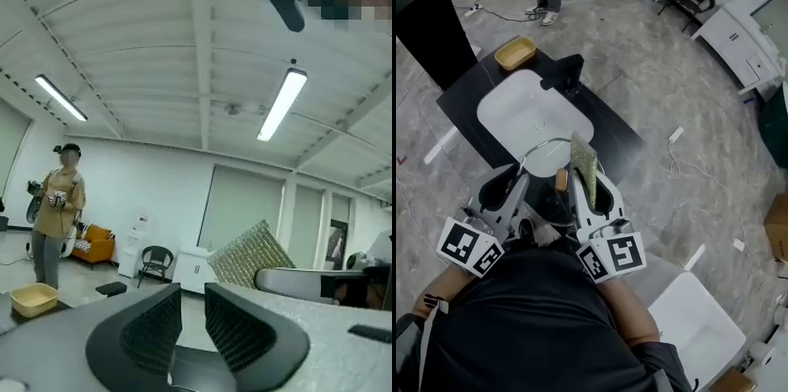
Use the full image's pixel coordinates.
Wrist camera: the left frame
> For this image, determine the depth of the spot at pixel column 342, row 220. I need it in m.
Roughly 3.243 m.
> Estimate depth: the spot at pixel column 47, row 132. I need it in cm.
Around 320.6 cm.
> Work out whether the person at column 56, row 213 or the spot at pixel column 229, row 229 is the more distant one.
The spot at pixel column 229, row 229 is more distant.
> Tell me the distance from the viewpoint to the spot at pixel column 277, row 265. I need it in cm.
I'd estimate 15.9 cm.
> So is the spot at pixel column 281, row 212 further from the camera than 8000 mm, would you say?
no
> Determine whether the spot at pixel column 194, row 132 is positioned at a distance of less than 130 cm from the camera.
no
